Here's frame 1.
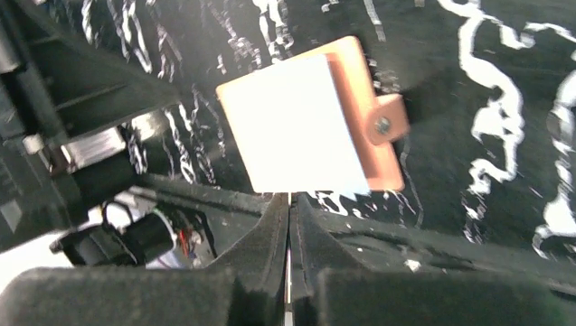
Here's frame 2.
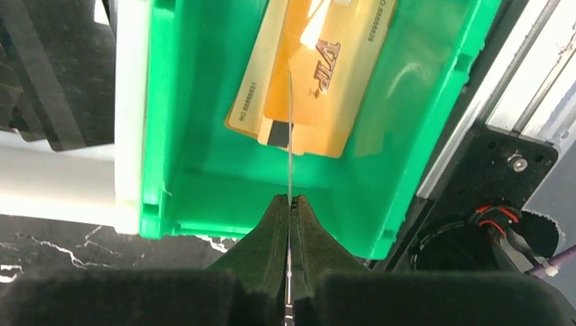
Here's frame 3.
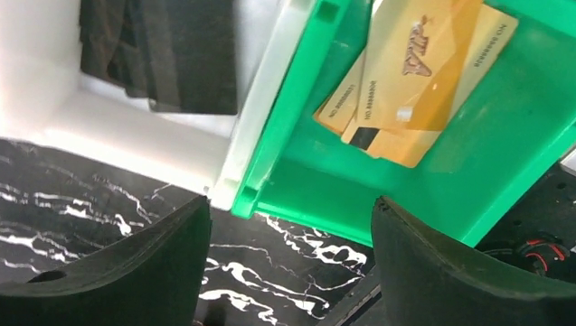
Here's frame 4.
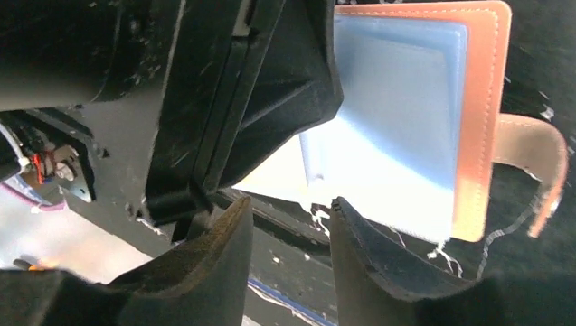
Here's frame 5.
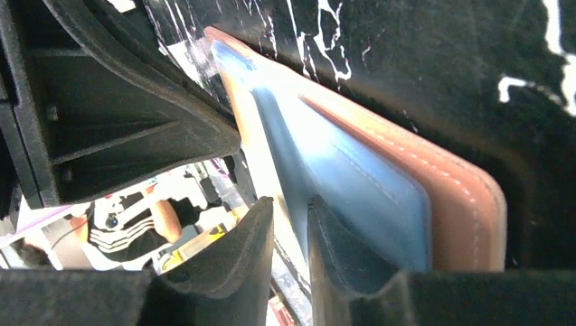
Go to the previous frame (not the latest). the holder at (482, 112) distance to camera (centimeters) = 14.4
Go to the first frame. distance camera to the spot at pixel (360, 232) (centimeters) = 31.3
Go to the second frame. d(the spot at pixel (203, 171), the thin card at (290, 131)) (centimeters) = 6.4
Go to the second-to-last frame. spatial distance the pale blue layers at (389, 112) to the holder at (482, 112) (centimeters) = 3.5
